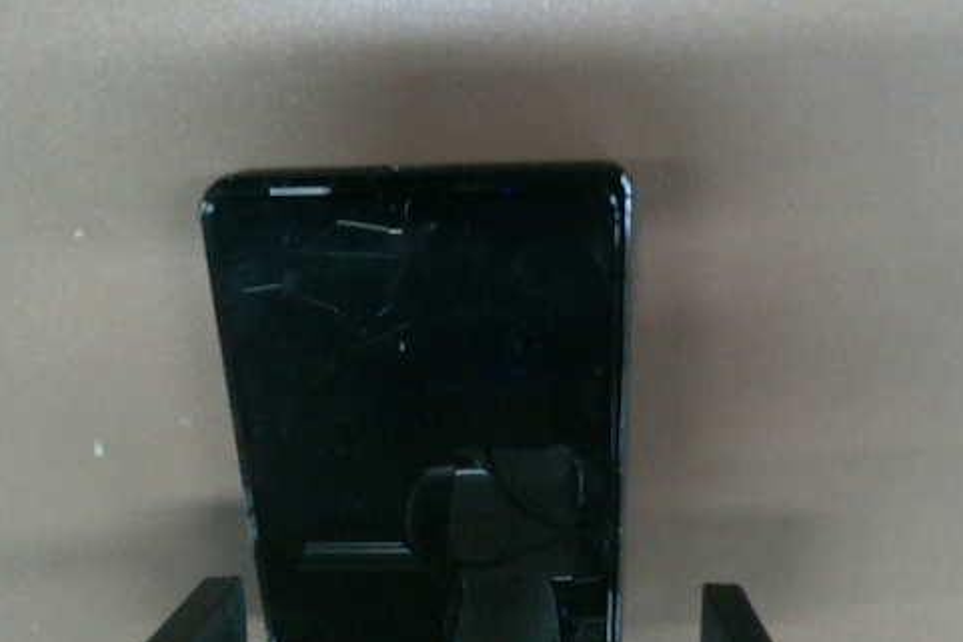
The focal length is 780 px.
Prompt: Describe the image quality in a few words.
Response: Dim, grainy and slightly blurry.

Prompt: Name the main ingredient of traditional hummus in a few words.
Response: Chickpeas.

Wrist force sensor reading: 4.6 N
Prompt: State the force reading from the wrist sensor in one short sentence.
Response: The wrist force sensor reads 4.6 N.

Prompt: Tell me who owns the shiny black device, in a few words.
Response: Can't tell from the photo.

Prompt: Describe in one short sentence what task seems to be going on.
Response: The gripper seems to be positioned to pick up a black, phone-like device from a flat surface.

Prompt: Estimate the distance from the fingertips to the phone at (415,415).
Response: Close to 0.057 m.

